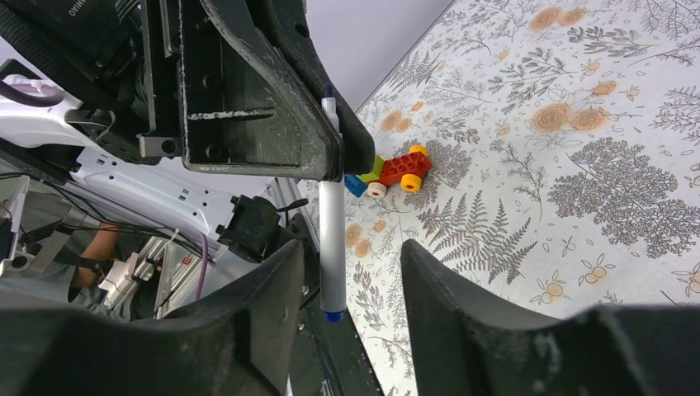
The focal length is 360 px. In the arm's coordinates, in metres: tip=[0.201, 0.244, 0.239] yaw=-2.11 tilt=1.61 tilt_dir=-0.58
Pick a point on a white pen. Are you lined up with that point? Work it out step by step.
White pen: pixel (331, 190)
Going straight down, the gripper lands at: (557, 375)
Offset right in the image ≈ 0.017 m (as if seen from straight overhead; perspective puts the point's pixel left of the landing spot)
Offset up in the image ≈ 0.001 m
Image right, in the arm's axes = (cos(yaw), sin(yaw)) = (cos(-2.11), sin(-2.11)) = (-0.513, -0.858)
Image up, in the arm's axes = (-sin(yaw), cos(yaw)) = (0.858, -0.513)
Move = offset right × image right + offset up × image up = 0.017 × (-0.513, -0.858) + 0.001 × (0.858, -0.513) = (-0.008, -0.015) m
Target = tip + move = (0.201, 0.244) + (-0.008, -0.015) = (0.193, 0.229) m
Distance to move = √((-0.008)² + (-0.015)²) = 0.017 m
Lined up (within 0.02 m)? 0.017 < 0.02, so yes
